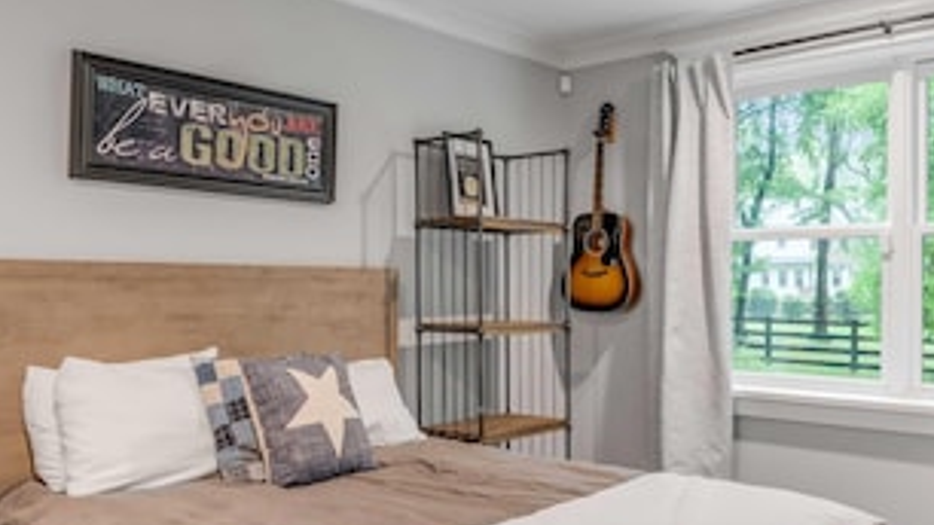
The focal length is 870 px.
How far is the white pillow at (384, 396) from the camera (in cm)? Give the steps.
Edge pixels: (362, 359), (400, 444)
True size ≈ 34.8 cm
Size in pixels = √((400 − 362)² + (444 − 359)²) = 93 px
Distance = focal length × true size / size in pixels = 870 × 34.8 / 93 = 325.5 cm
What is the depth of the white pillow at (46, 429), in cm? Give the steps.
Edge pixels: (40, 365), (49, 490)
True size ≈ 36.3 cm
Size in pixels = √((49 − 40)² + (490 − 365)²) = 125 px
Distance = focal length × true size / size in pixels = 870 × 36.3 / 125 = 252.6 cm
